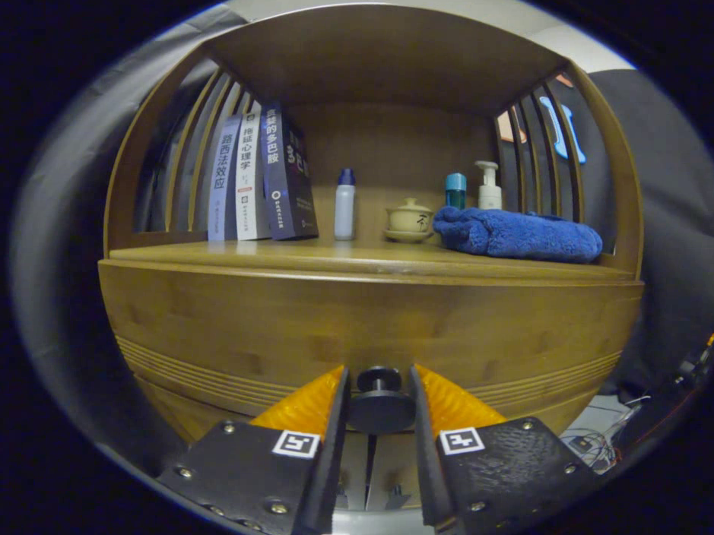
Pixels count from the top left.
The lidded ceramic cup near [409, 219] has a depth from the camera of 384 mm.
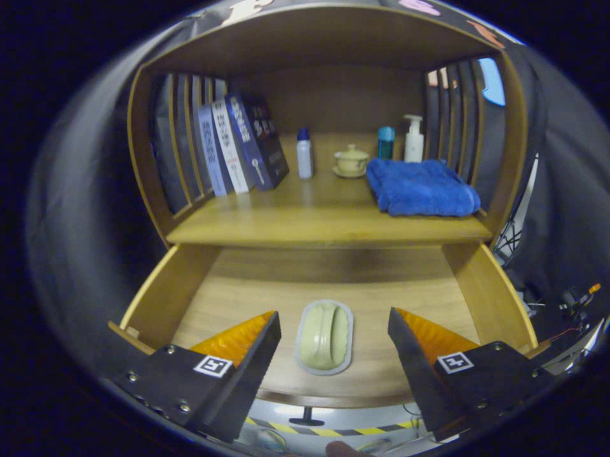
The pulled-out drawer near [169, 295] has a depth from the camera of 283 mm.
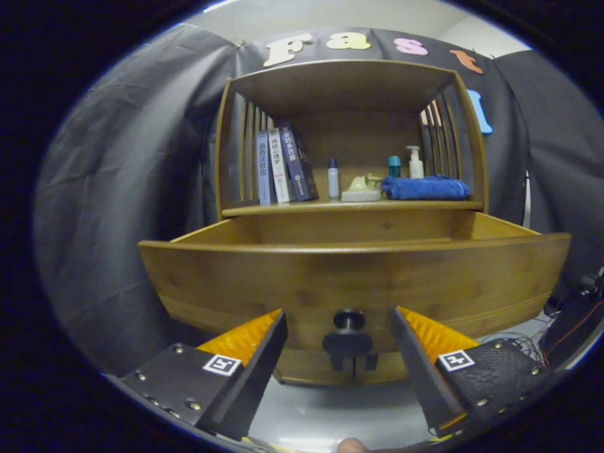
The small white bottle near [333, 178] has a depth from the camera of 610 mm.
